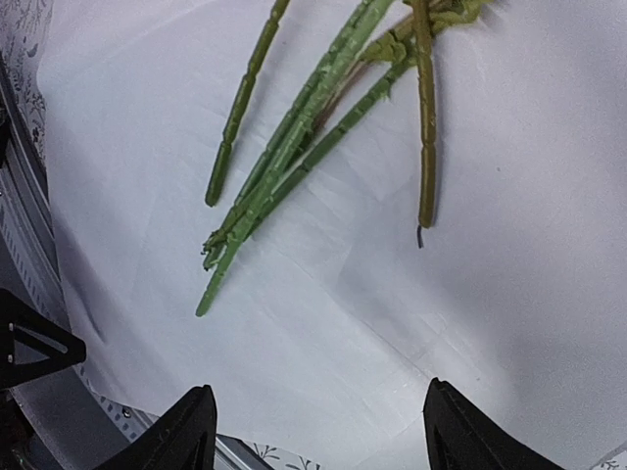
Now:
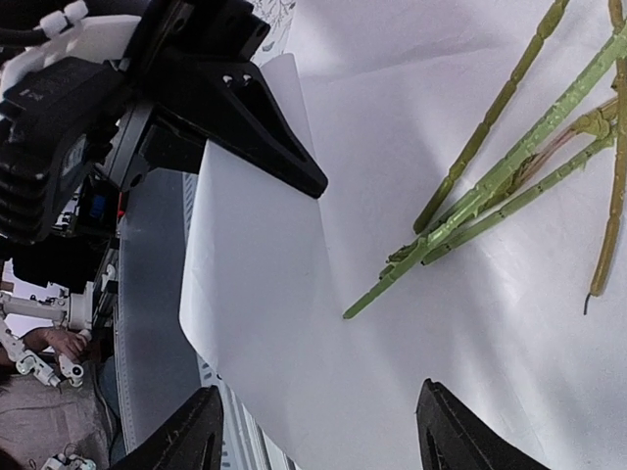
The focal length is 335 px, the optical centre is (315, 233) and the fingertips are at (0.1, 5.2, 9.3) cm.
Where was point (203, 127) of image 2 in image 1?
out of view
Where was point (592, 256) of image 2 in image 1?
[414, 186]
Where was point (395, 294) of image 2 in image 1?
[233, 277]
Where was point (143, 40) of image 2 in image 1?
out of view
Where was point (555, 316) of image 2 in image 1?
[393, 255]
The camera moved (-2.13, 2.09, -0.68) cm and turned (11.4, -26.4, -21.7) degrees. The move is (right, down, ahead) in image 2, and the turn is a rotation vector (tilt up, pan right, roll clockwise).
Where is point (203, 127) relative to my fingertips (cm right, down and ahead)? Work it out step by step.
Same point in image 1: out of view, so can't triangulate
Estimated depth ≈ 12.0 cm
Right of the camera ≈ -4.3 cm
Down from the camera ≈ -4.1 cm
Offset = (right, down, depth) − fingertips = (-4.3, -4.1, 12.0) − (0.1, 5.2, 9.3) = (-4.4, -9.3, 2.7) cm
Between the fingers? no
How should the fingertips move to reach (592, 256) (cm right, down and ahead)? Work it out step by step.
Same point in image 1: (414, 186)
Lens distortion: too large to triangulate
Estimated depth ≈ 10.5 cm
Right of the camera ≈ 11.4 cm
Down from the camera ≈ 0.9 cm
Offset = (right, down, depth) − fingertips = (11.4, 0.9, 10.5) − (0.1, 5.2, 9.3) = (11.3, -4.3, 1.2) cm
Between the fingers? no
